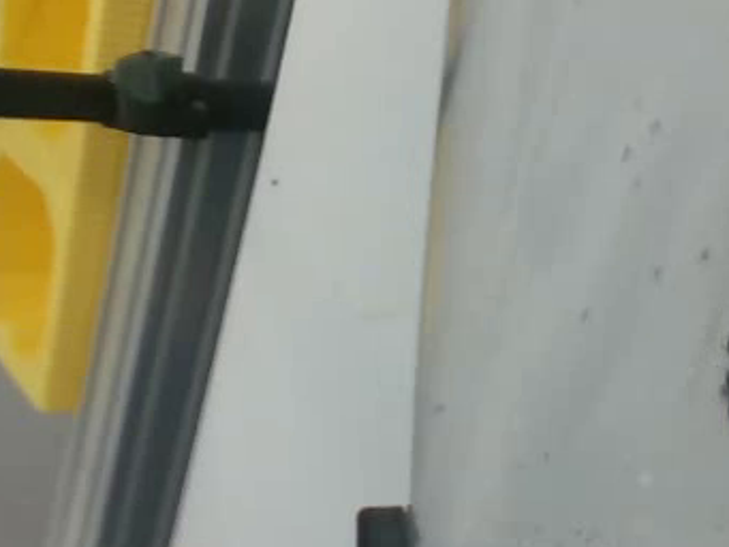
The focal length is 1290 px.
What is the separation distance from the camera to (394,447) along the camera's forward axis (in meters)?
0.514

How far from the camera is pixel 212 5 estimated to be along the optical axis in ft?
2.331

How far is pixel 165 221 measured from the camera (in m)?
0.754

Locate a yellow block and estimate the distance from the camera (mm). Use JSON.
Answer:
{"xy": [48, 144], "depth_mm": 811}

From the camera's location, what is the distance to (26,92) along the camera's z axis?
1.891 ft

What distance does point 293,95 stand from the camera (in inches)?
22.04

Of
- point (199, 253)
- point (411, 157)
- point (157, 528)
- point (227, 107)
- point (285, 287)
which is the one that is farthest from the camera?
point (157, 528)

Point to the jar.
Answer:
(659, 248)

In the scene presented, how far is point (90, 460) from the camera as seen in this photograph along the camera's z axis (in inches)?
32.60

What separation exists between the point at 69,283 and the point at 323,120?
0.318 metres

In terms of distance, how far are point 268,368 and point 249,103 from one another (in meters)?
0.139

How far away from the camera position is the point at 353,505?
537 millimetres

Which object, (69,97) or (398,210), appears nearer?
(398,210)

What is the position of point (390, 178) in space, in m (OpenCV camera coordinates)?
(0.010, -0.037, 0.509)

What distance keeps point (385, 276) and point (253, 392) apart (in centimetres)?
11.6

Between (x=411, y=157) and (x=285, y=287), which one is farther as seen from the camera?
(x=285, y=287)

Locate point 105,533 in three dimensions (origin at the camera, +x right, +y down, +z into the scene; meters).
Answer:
(-0.168, 0.169, 0.835)

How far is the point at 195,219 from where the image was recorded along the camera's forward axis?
761 millimetres

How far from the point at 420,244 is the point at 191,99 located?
168 mm
